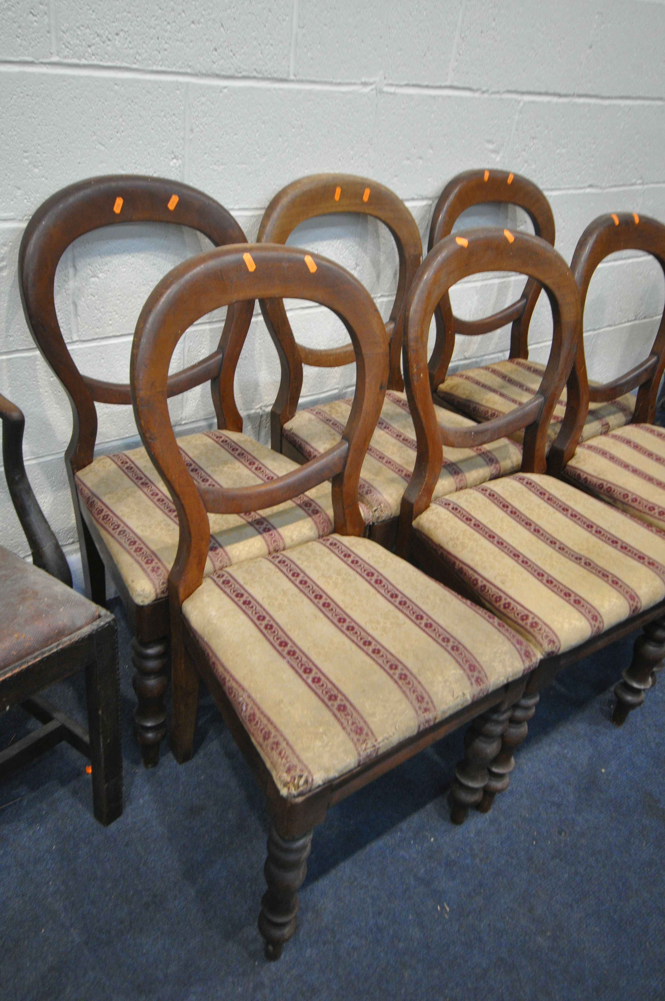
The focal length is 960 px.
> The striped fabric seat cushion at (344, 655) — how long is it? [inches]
18 inches
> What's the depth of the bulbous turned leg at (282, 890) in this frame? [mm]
1270 millimeters
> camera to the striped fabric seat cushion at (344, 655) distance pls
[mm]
1286 millimeters
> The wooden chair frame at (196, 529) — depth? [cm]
133 centimeters
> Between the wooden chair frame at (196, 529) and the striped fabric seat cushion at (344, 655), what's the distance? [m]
0.27 meters
